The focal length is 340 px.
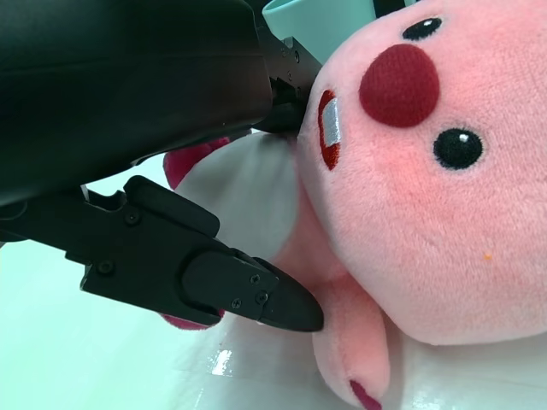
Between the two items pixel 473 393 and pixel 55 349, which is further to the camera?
pixel 55 349

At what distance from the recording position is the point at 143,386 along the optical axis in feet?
0.491

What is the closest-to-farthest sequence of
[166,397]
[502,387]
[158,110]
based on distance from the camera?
[158,110] → [502,387] → [166,397]

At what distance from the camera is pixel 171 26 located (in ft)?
0.218

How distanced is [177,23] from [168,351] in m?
0.145

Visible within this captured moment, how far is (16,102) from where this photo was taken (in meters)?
0.051

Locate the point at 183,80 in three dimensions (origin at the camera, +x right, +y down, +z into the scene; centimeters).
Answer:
(-1.9, -2.5, 6.9)

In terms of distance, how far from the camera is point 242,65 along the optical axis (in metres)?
0.080

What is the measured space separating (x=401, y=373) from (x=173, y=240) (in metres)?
0.093

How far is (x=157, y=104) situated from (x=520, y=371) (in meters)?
0.132

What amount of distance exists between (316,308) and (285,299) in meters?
0.014

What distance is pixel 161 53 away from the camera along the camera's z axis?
0.065 metres

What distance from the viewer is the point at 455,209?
7.9 cm

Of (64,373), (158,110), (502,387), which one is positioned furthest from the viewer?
(64,373)

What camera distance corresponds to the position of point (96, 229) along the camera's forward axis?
0.074m

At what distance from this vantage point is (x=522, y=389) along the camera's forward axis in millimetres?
104

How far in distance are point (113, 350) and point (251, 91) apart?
157 millimetres

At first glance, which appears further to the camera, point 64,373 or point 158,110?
point 64,373

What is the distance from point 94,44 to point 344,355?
0.347 feet

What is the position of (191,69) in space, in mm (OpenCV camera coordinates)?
(-18, -28, 70)

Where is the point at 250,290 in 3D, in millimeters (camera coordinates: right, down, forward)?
(-8, 24, 94)

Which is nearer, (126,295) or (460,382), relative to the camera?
(126,295)

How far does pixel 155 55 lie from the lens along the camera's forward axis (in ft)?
0.212
